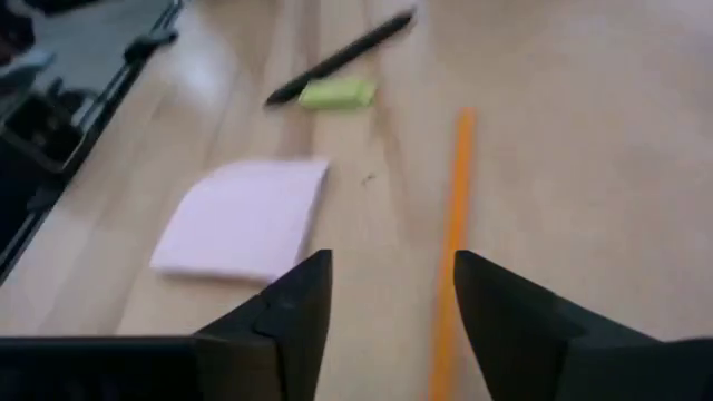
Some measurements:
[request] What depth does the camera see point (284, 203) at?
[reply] 19.8 cm
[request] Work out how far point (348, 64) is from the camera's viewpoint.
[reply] 27.2 cm
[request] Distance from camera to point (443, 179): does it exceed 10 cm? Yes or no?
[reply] yes
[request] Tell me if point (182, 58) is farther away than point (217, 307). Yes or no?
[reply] yes
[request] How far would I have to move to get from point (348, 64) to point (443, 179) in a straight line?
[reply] 13.7 cm
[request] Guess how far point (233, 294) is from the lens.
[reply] 17.5 cm
